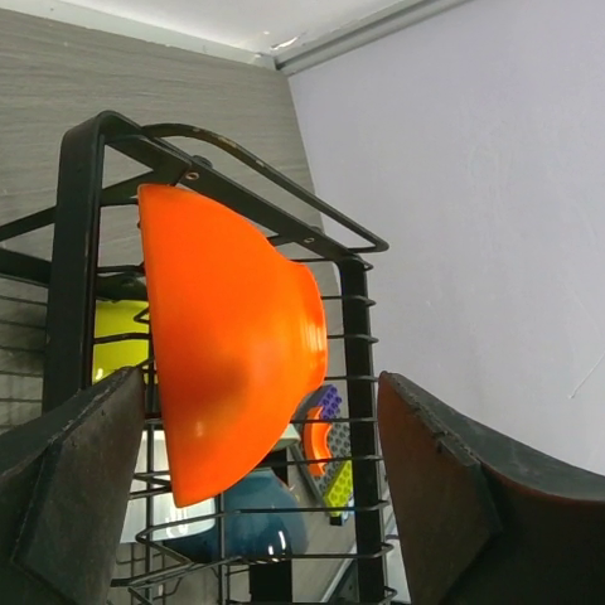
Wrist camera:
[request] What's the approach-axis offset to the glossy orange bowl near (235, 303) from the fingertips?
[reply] 0.018 meters
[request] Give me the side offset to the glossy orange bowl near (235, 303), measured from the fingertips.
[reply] left by 0.007 meters
